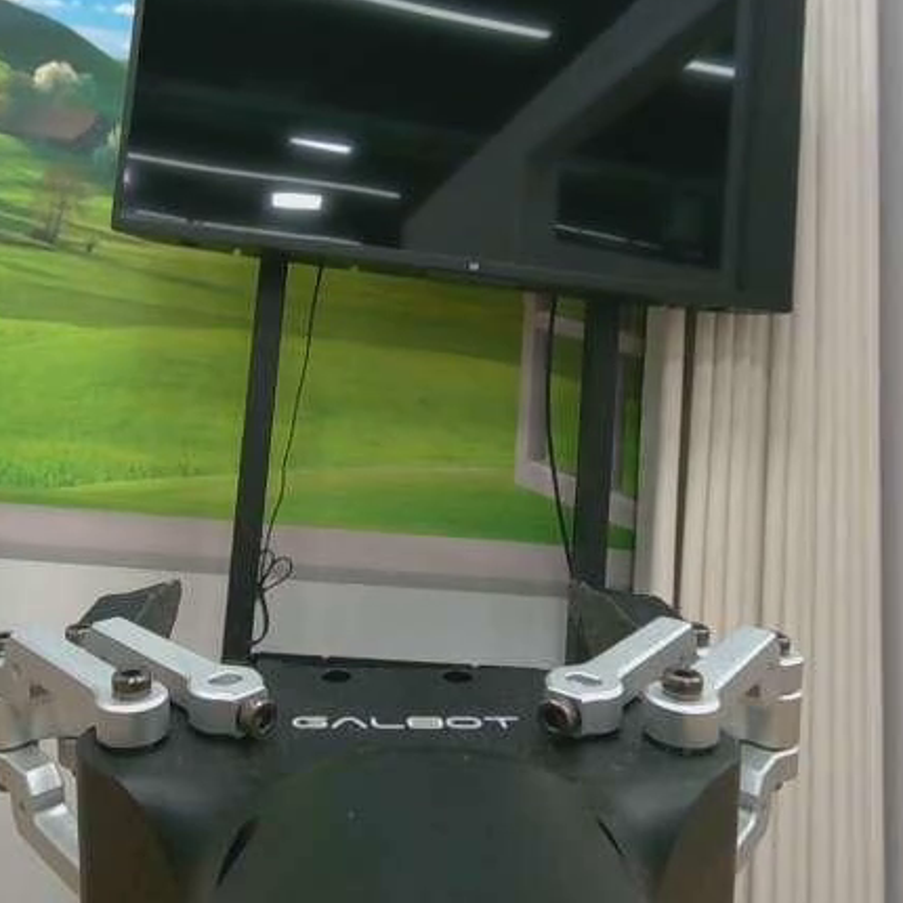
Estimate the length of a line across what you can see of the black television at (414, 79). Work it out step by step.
Real size ≈ 94.4 cm
Edge pixels: (135, 48), (798, 123)
Size in the image = √((798 - 135)² + (123 - 48)²) = 667 px
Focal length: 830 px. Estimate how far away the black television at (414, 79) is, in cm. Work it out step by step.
Distance = focal length × real size / size in the image = 830 × 94.4 / 667 = 117.5 cm
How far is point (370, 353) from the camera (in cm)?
134.3
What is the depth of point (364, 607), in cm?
131.2
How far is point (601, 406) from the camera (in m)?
1.258
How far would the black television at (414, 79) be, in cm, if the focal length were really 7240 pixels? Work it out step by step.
Distance = focal length × real size / size in the image = 7240 × 94.4 / 667 = 1024.7 cm
